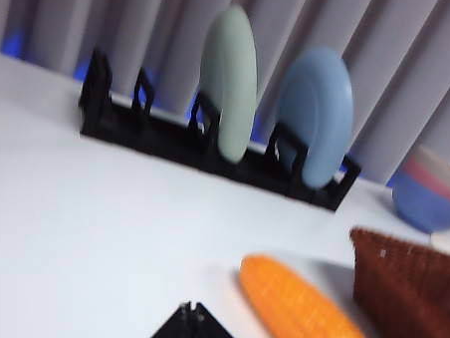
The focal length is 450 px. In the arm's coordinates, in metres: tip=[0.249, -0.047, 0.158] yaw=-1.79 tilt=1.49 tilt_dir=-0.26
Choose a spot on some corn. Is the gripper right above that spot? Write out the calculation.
Corn: pixel (301, 319)
Going straight down, the gripper lands: below the image
Offset right in the image ~ 0.126 m
Offset up in the image ~ 0.167 m
Image right, in the arm's axes = (cos(yaw), sin(yaw)) = (cos(-1.79), sin(-1.79)) = (-0.217, -0.976)
Image up, in the arm's axes = (-sin(yaw), cos(yaw)) = (0.976, -0.217)
Move = offset right * image right + offset up * image up = 0.126 * (-0.217, -0.976) + 0.167 * (0.976, -0.217) = (0.136, -0.159) m
Goal = tip + move = (0.249, -0.047) + (0.136, -0.159) = (0.385, -0.206) m
Length of the move = sqrt(0.136**2 + (-0.159)**2) = 0.209 m
Lined up (within 0.02 m)? 0.209 >= 0.02, so no
